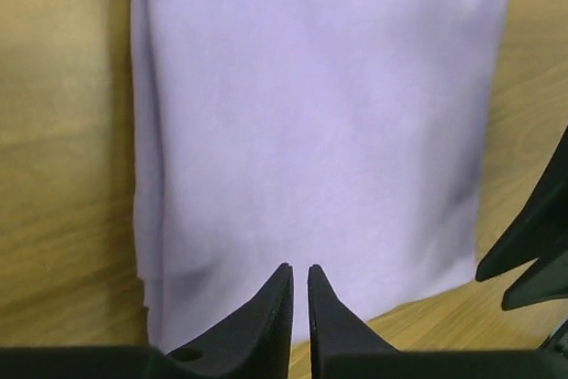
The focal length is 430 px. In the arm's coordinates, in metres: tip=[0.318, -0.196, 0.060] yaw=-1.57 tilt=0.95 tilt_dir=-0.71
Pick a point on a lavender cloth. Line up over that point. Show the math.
Lavender cloth: at (312, 84)
Going straight down, the gripper lands at: (227, 239)
Gap right in the picture ≈ 0.047 m
Gap up in the picture ≈ 0.065 m
Picture right, in the arm's axes = (cos(yaw), sin(yaw)) = (cos(-1.57), sin(-1.57)) = (0.001, -1.000)
Picture up, in the arm's axes = (-sin(yaw), cos(yaw)) = (1.000, 0.001)
Move = gap right × picture right + gap up × picture up = 0.047 × (0.001, -1.000) + 0.065 × (1.000, 0.001) = (0.065, -0.047) m
New position = tip + move = (0.318, -0.196) + (0.065, -0.047) = (0.383, -0.243) m
Length of the move = √(0.065² + (-0.047)²) = 0.080 m
Lined up before moving (within 0.02 m)? 0.080 ≥ 0.02, so no
